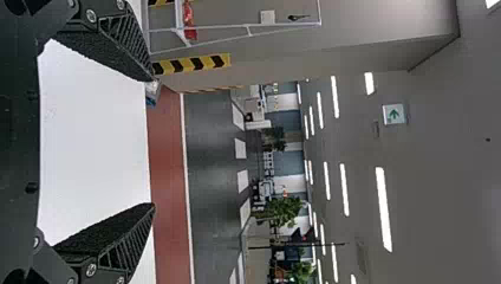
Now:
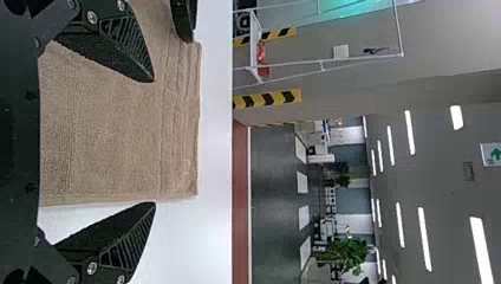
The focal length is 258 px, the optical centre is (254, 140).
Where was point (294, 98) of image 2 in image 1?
[224, 63]
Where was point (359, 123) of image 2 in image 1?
[294, 90]
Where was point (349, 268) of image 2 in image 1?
[284, 222]
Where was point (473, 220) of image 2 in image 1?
[377, 170]
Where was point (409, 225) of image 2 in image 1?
[333, 180]
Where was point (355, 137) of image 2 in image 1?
[290, 104]
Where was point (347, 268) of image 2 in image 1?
[283, 222]
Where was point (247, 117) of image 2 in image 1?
[177, 83]
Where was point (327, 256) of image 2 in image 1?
[266, 214]
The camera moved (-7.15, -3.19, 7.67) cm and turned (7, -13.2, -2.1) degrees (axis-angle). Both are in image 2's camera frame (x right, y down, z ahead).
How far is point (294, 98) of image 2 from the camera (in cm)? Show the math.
Same point in image 1: (224, 63)
Lens distortion: small
Corrected for the turn = (224, 63) rotated by (-7, 13.2, 2.1) degrees = (286, 96)
Shift in x = 286 − 294 = -8 px, too small to triangulate
Estimated depth ≈ 227.7 cm
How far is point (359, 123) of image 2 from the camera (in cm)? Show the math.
Same point in image 1: (294, 90)
Lens distortion: small
Corrected for the turn = (294, 90) rotated by (-7, 13.2, 2.1) degrees = (359, 123)
Shift in x = 359 − 359 = 0 px, too small to triangulate
Estimated depth ≈ 1463.4 cm
